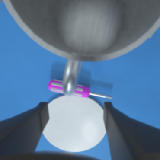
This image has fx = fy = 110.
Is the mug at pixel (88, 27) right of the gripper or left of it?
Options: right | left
right
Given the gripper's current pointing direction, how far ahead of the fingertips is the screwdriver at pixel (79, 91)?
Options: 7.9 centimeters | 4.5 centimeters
4.5 centimeters
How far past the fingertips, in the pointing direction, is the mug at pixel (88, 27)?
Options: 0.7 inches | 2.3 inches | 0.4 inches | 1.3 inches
2.3 inches
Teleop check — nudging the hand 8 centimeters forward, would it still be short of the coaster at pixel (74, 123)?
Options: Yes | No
No
